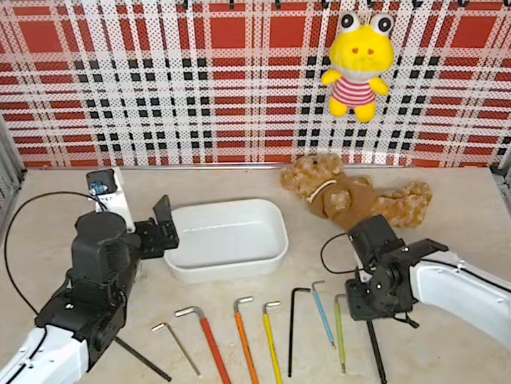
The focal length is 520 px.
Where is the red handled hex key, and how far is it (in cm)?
(209, 337), 95.9 cm
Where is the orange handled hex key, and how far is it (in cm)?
(247, 350), 94.4 cm
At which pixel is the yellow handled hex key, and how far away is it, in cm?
(271, 341), 95.9 cm
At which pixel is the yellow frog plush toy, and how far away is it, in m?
(360, 51), 0.930 m
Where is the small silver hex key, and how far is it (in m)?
(162, 324), 0.977 m
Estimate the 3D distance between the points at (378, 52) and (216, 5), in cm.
30.9
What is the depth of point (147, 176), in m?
1.276
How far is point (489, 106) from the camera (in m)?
1.156
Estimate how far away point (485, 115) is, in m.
1.172
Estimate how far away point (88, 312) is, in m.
0.601
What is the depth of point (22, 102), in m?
1.143
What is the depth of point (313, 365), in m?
0.932
